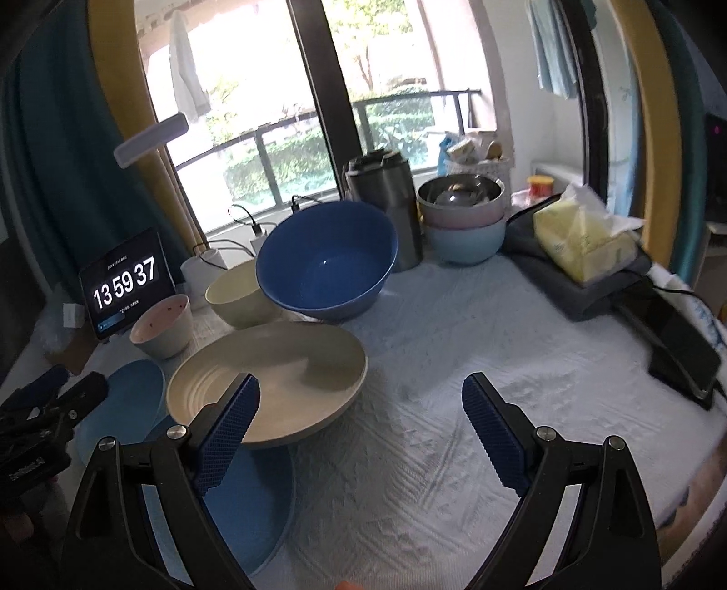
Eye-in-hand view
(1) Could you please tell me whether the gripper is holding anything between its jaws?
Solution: No, there is nothing held between the jaws.
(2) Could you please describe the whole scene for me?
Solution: A table with a white, textured cover stands in front of a large window with greenery and a railing outside. On the table are bowls and plates in several colours, a metal flask, a yellow pack of tissues and a screen showing the time. Teal and yellow curtains hang at the sides, and the two dark jaws of a gripper reach in from the bottom.
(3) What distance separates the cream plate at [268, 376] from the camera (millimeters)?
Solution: I'd say 276 mm.
